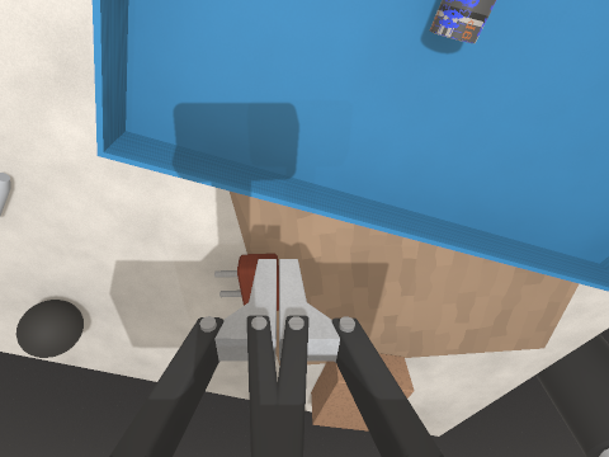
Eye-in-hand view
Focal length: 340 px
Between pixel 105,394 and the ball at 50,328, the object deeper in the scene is pixel 105,394.
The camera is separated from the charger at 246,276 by 20.4 cm.
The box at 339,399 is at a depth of 27.5 cm.
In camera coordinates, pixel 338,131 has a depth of 16.8 cm.
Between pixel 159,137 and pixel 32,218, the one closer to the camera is pixel 159,137.
